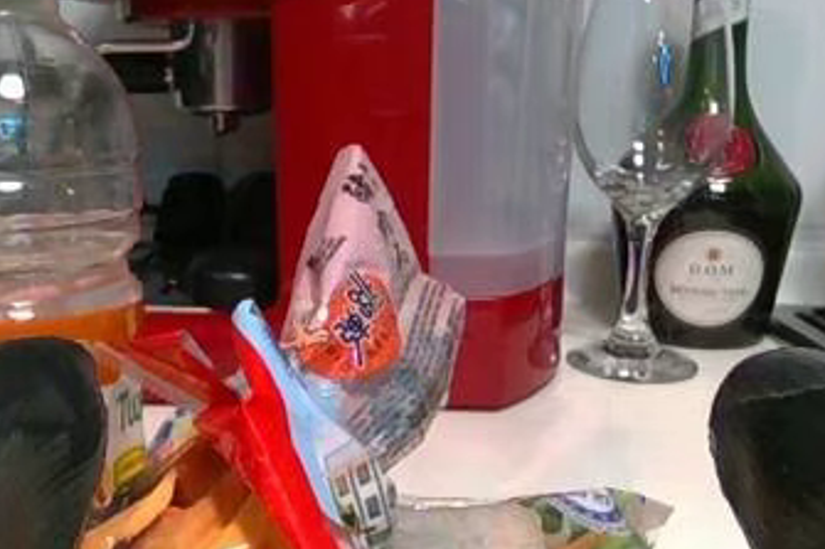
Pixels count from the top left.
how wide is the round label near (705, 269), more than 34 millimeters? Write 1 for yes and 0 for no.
1

